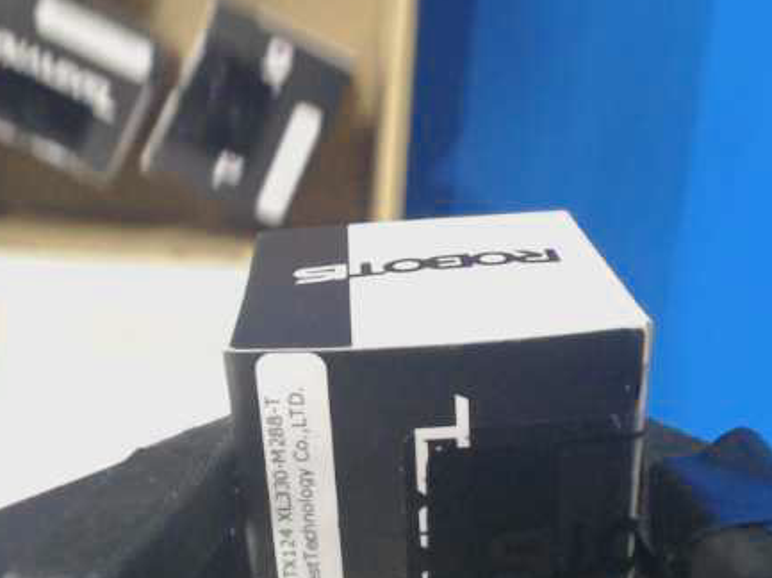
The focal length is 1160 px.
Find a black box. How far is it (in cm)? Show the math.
Position in the image: (435, 377)
Endpoints: (246, 503), (638, 478)
Span in the image = √((638 − 246)² + (503 − 478)²) = 393 px
True span ≈ 4.3 cm
Depth = focal length × true span / span in the image = 1160 × 4.3 / 393 = 12.7 cm
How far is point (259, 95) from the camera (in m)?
0.36
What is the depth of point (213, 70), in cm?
35.7
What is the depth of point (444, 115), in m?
0.42
